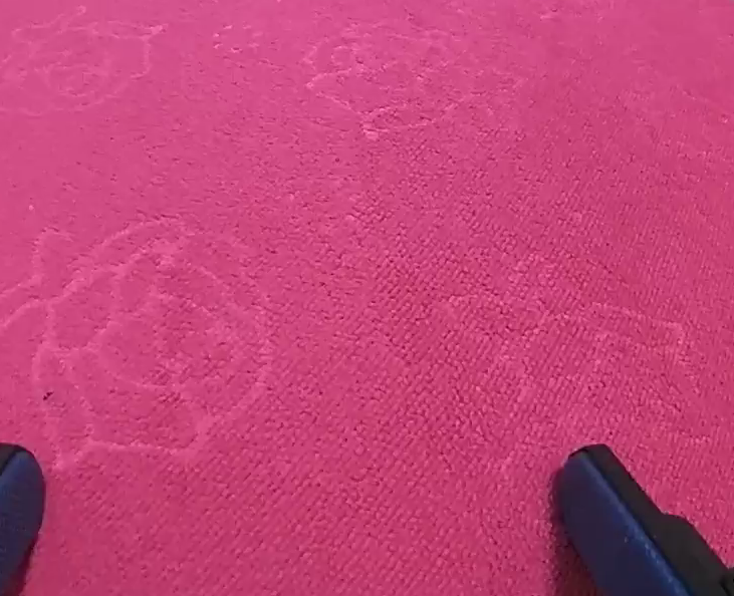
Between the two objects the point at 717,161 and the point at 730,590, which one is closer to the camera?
the point at 730,590

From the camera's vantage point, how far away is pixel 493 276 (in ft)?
0.485

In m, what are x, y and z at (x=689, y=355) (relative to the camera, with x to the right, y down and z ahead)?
(0.081, 0.015, 0.140)

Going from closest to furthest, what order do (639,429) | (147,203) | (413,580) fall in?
(413,580) → (639,429) → (147,203)

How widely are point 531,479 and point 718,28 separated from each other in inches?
9.52

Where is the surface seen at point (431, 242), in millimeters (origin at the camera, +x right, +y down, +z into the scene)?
(16, -14, 152)

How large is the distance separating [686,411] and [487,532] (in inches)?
2.28

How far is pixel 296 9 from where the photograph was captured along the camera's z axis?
0.683ft

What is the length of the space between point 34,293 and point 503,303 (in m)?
0.112

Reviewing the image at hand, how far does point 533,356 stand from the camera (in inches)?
5.38

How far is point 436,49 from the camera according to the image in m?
0.198

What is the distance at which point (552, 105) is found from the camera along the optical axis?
187 millimetres

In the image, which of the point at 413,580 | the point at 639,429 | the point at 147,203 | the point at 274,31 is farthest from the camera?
the point at 274,31

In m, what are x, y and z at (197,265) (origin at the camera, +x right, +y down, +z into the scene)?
(-0.040, -0.008, 0.142)

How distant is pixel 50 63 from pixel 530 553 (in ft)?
0.676

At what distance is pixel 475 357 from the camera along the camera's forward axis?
0.135 meters

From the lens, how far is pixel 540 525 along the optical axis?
115 mm

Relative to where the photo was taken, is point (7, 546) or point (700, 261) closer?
point (7, 546)

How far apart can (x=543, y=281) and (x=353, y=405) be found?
0.057 m

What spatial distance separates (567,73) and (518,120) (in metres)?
0.038

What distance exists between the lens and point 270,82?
18.2 cm

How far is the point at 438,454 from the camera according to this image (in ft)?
0.400

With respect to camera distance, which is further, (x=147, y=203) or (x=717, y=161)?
(x=717, y=161)
